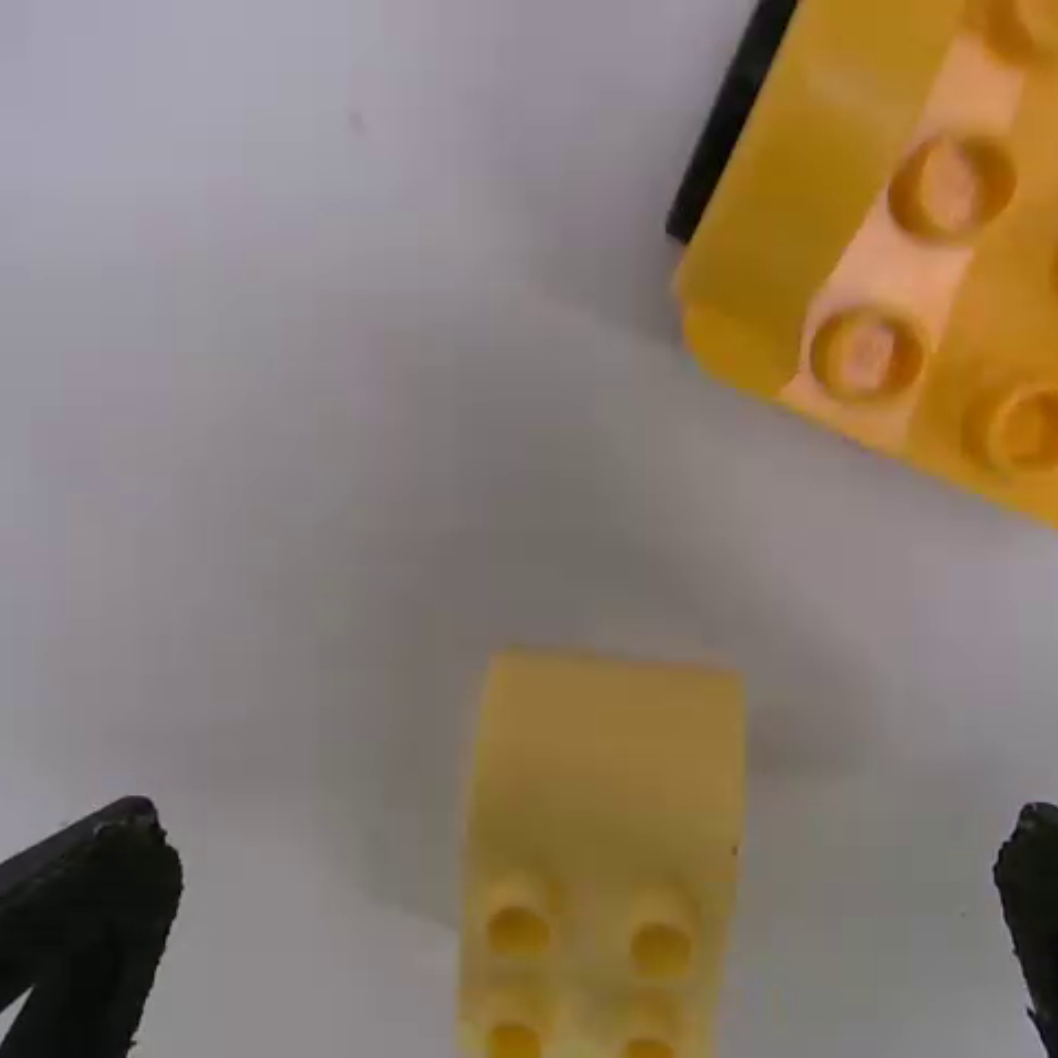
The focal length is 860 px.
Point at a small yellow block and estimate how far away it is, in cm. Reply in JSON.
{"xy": [611, 761], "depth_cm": 9.4}
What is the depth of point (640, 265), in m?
0.098
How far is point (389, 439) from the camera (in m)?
0.106
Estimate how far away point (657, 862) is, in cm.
9.3
